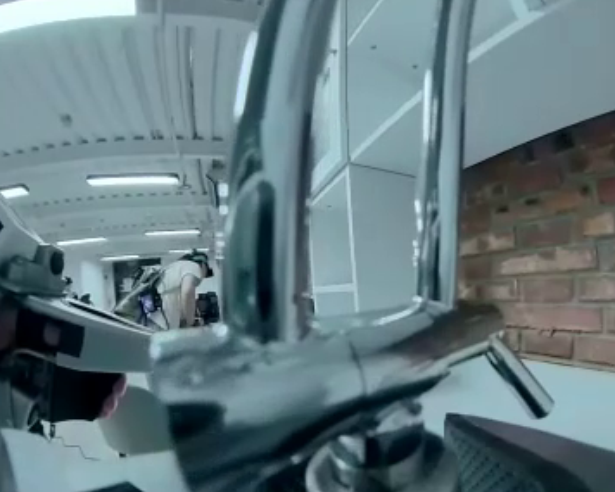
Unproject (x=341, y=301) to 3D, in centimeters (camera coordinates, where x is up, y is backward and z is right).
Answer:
(-15.9, -74.7, 9.3)

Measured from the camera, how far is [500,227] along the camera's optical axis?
469mm

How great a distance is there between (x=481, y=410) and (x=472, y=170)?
55.0cm

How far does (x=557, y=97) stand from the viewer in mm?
237

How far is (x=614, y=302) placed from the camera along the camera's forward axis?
0.223m

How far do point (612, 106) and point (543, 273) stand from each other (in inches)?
12.96

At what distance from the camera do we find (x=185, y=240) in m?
4.686

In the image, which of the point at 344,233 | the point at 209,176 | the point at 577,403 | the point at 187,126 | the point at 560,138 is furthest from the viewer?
the point at 209,176

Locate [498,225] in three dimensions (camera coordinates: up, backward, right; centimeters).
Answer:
(6.1, -47.5, 41.1)

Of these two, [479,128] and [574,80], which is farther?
[479,128]

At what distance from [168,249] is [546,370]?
201.71 inches

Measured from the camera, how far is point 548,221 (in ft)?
1.175

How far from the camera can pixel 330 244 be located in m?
0.770

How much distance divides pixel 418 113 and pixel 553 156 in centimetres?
29.5

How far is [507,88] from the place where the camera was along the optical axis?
0.258m

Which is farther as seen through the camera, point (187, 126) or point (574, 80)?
point (187, 126)

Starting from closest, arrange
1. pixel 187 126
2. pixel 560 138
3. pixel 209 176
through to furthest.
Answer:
pixel 560 138 < pixel 187 126 < pixel 209 176

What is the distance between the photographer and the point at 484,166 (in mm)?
514

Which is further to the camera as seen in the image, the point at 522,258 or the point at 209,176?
the point at 209,176

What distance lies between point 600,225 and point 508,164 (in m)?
0.241

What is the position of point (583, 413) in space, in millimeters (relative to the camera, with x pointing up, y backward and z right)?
(-260, -199, 412)

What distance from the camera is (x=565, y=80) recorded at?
20.3 cm

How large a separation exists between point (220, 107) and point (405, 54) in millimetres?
2664
